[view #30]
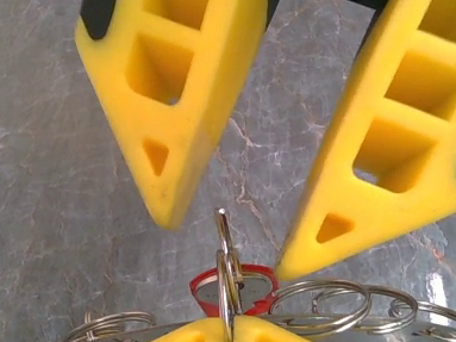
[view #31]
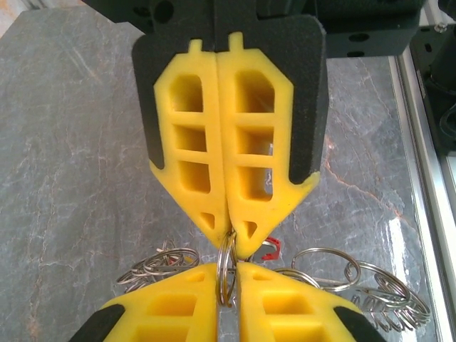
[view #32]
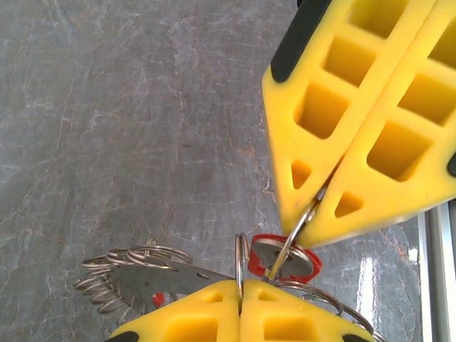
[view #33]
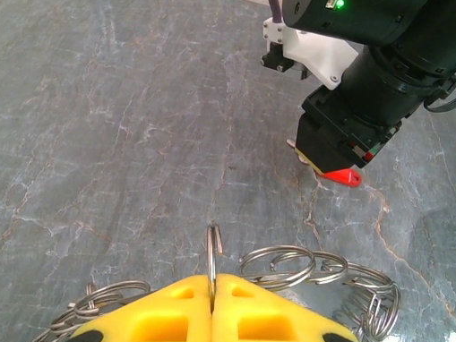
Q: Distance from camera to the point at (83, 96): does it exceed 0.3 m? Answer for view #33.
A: yes
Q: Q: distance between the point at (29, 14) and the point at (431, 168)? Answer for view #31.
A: I'd say 0.775 m.
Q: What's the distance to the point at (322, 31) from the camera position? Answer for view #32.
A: Close to 0.073 m.
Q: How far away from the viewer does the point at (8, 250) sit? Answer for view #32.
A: Estimated at 0.264 m.
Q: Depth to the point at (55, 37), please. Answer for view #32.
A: Maybe 0.411 m.
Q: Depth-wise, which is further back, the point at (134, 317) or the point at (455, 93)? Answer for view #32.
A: I'd go with the point at (134, 317).
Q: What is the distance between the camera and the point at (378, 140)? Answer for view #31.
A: I'd say 0.309 m.
